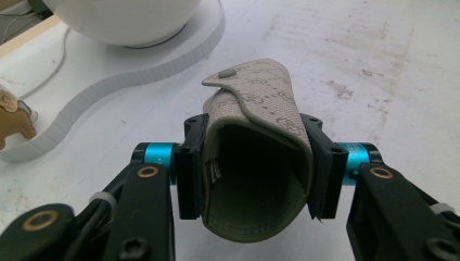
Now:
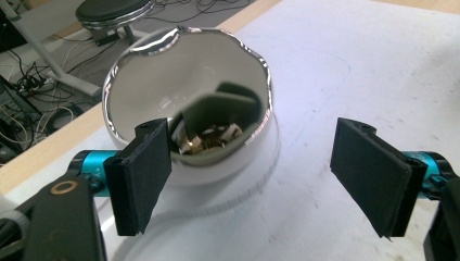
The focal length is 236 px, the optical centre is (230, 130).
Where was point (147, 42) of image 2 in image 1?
out of view
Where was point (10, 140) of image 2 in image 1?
out of view
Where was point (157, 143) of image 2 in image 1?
on the gripper
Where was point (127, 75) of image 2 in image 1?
out of view
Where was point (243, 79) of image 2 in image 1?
out of view
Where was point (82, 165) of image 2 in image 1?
on the gripper
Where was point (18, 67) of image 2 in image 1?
out of view
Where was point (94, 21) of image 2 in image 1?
out of view
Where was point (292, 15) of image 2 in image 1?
out of view
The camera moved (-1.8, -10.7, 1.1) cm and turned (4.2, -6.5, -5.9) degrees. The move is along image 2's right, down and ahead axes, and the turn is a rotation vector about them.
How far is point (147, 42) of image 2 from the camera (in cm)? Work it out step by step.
Same point in image 1: out of view, so can't triangulate
Depth by eye ≈ 17.7 cm
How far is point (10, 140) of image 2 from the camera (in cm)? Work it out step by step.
Same point in image 1: out of view, so can't triangulate
Depth by eye ≈ 114.4 cm
